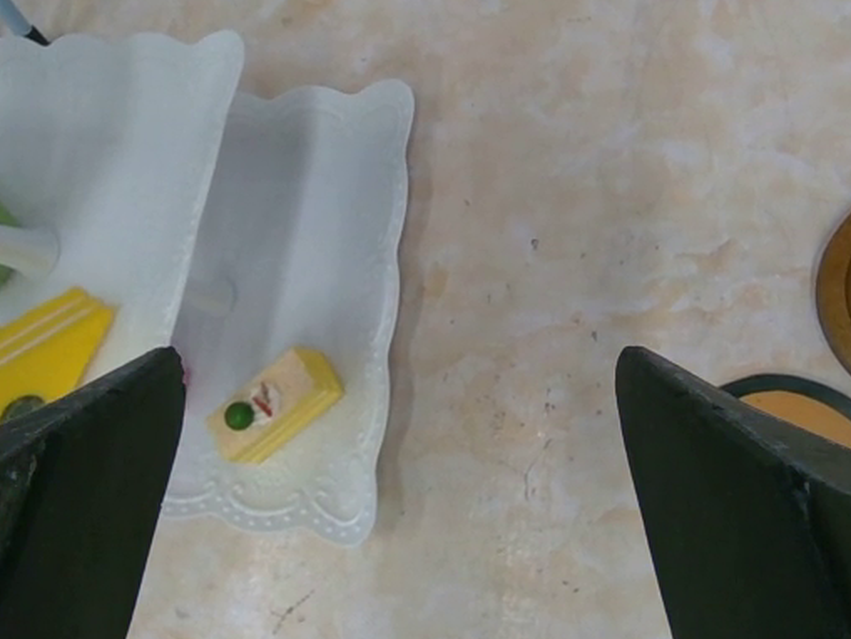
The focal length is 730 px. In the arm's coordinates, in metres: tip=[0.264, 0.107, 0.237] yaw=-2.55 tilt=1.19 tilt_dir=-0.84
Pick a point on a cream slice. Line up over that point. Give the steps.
Cream slice: at (276, 402)
Going straight down, the gripper lands at: (564, 430)
Gap right in the image: about -0.136 m
Gap up in the image: about 0.014 m
Image right, in the arm's axes = (cos(yaw), sin(yaw)) = (cos(-2.55), sin(-2.55)) = (-0.830, -0.558)
Image up, in the arm's axes = (-sin(yaw), cos(yaw)) = (0.558, -0.830)
Move = gap right * image right + gap up * image up = -0.136 * (-0.830, -0.558) + 0.014 * (0.558, -0.830) = (0.121, 0.064) m
Target = tip + move = (0.264, 0.107) + (0.121, 0.064) = (0.385, 0.171) m
Distance to move = sqrt(0.121^2 + 0.064^2) = 0.137 m
Lined up before moving (within 0.02 m)? 0.137 >= 0.02, so no
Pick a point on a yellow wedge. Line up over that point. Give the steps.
Yellow wedge: at (4, 365)
Going straight down, the gripper lands at: (564, 430)
Gap right in the image: about -0.184 m
Gap up in the image: about 0.017 m
Image right, in the arm's axes = (cos(yaw), sin(yaw)) = (cos(-2.55), sin(-2.55)) = (-0.830, -0.558)
Image up, in the arm's axes = (-sin(yaw), cos(yaw)) = (0.558, -0.830)
Move = gap right * image right + gap up * image up = -0.184 * (-0.830, -0.558) + 0.017 * (0.558, -0.830) = (0.162, 0.089) m
Target = tip + move = (0.264, 0.107) + (0.162, 0.089) = (0.426, 0.196) m
Distance to move = sqrt(0.162^2 + 0.089^2) = 0.185 m
Lined up before moving (within 0.02 m)? 0.185 >= 0.02, so no
